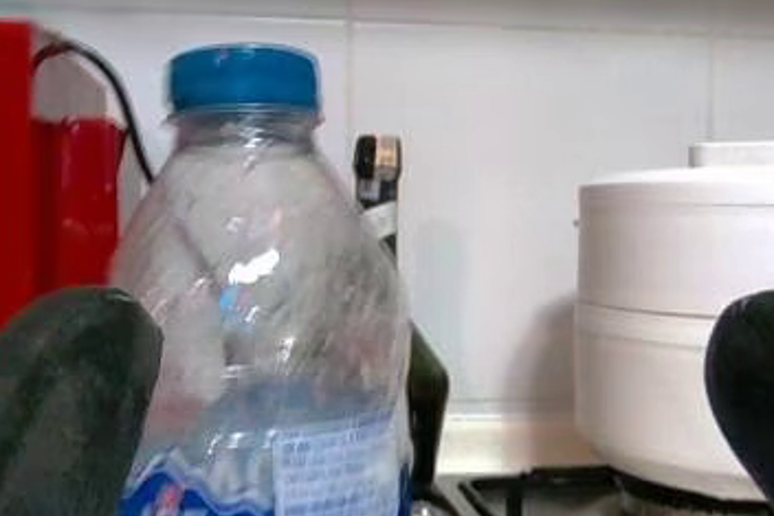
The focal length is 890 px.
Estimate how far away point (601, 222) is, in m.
0.52
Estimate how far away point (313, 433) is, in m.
0.15
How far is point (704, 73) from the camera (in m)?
0.71
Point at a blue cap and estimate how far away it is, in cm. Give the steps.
Location: (231, 73)
Edge pixels: (170, 77), (315, 77)
Size in pixels = 315 - 170 = 145 px
Actual size ≈ 2.8 cm
Distance = focal length · actual size / size in pixels = 890 · 2.8 / 145 = 17.2 cm
